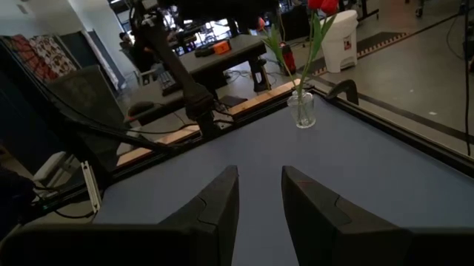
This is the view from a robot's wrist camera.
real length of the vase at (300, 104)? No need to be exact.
9 centimeters
